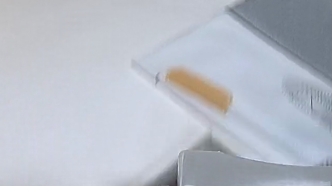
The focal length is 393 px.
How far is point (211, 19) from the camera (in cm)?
41.0
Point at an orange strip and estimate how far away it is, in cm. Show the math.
Location: (199, 88)
Edges: (166, 70), (231, 104)
Apparent size = sqrt((231 - 166)^2 + (104 - 70)^2) = 73 px
True size: about 6.2 cm
Distance from the camera = focal length * true size / apparent size = 393 * 6.2 / 73 = 33.4 cm
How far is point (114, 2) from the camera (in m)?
0.411
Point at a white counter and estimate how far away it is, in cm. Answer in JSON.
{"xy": [4, 77], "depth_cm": 30.0}
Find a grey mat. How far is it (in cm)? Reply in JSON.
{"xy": [322, 10], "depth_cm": 48.9}
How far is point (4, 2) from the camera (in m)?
0.373
